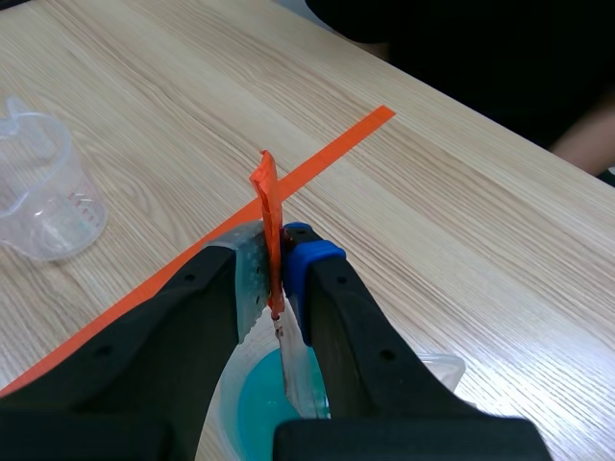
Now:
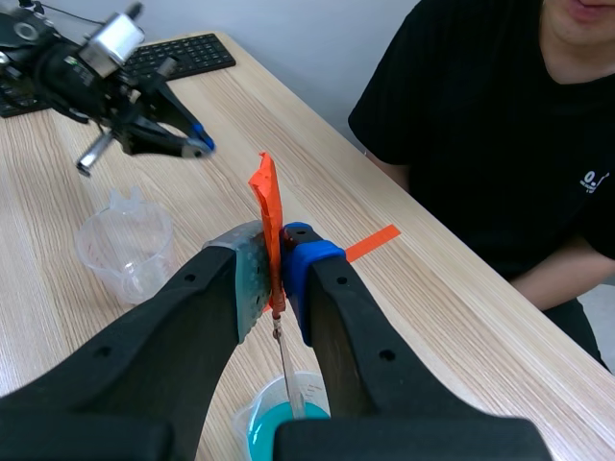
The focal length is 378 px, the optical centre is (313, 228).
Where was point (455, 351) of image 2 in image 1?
[495, 243]
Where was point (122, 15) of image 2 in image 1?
out of view
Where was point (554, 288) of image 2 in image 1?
[588, 159]
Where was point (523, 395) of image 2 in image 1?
[594, 280]
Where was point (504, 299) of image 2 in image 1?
[544, 168]
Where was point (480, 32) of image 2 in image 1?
out of view
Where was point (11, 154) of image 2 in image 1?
out of view
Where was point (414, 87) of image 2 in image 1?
out of view
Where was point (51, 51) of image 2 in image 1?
out of view
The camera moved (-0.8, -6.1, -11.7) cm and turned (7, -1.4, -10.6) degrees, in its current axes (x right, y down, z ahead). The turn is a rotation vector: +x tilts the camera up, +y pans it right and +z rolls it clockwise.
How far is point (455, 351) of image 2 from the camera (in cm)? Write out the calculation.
In image 1: (495, 243)
Lens distortion: small
With the camera's turn undone = (495, 243) rotated by (-7, 1.4, 10.6) degrees = (499, 325)
Parallax in x = 499 - 455 = 44 px
Pixels from centre = 499 - 313 = 186 px
Depth = (focal length × move right - pixels from centre × move ahead) / parallax = (378 × (-0.8) - 186 × (-11.7)) / 44 = (-302.4 - (-2176.2)) / 44 = 1873.8 / 44 = 42.6 cm
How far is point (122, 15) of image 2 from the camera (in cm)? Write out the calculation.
In image 1: out of view, so can't triangulate
Depth by eye ≈ 29.3 cm
